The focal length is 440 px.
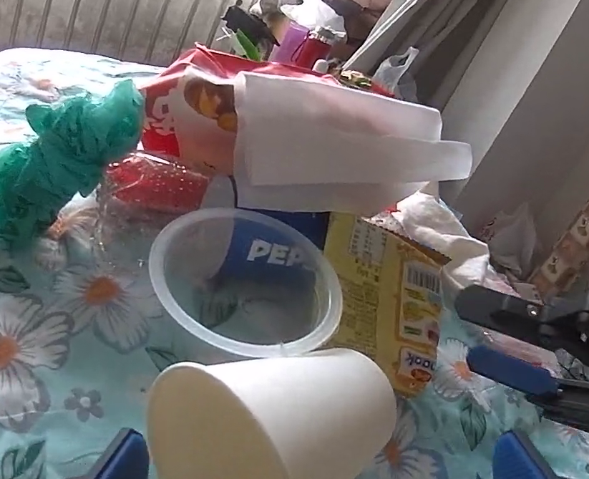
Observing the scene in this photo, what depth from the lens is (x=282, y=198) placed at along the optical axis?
0.241 metres

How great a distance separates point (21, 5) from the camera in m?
1.658

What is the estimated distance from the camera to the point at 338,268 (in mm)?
235

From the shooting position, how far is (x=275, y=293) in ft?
0.880

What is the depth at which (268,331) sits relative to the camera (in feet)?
0.791

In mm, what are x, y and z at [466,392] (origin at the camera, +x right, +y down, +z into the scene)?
(116, 99, 266)

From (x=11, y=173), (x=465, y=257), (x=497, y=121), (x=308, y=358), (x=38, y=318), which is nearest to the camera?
(x=308, y=358)

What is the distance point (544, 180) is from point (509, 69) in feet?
1.784

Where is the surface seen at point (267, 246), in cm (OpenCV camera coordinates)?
(-1.5, 0.4, 23.8)

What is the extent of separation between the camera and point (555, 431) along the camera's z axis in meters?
0.281

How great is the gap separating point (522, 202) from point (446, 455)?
1705 mm

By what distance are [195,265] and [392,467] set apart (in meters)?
0.148

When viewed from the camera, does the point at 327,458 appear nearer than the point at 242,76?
Yes

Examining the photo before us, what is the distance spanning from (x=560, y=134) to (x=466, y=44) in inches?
19.98

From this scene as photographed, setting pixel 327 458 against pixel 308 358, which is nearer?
pixel 327 458

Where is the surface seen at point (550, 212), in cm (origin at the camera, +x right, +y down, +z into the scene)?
(113.4, -16.3, 173.9)

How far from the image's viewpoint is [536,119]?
55.16 inches

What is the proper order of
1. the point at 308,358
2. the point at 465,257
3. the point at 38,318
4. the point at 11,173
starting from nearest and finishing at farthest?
1. the point at 308,358
2. the point at 38,318
3. the point at 11,173
4. the point at 465,257

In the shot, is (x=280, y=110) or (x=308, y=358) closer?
(x=308, y=358)

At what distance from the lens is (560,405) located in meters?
0.211

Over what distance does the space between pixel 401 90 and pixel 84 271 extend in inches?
58.48

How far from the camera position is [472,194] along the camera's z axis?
153.3 cm

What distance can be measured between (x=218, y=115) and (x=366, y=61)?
1391 mm
